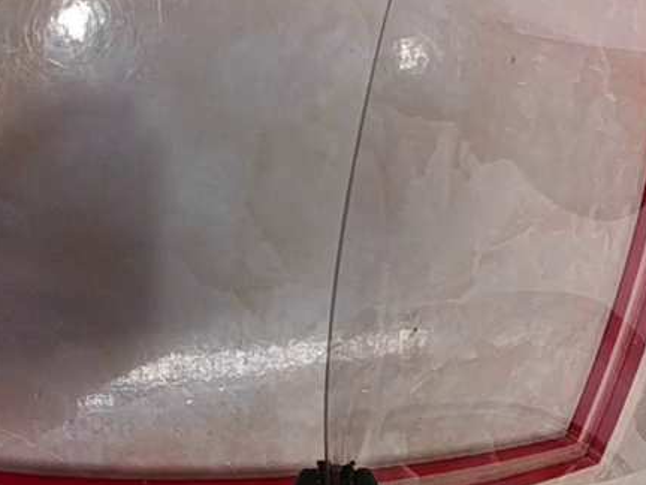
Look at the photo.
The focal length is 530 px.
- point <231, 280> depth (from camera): 5 inches
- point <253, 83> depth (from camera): 5 inches
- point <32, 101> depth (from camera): 4 inches
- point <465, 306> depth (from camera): 7 inches
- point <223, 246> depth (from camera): 5 inches
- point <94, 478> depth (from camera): 5 inches
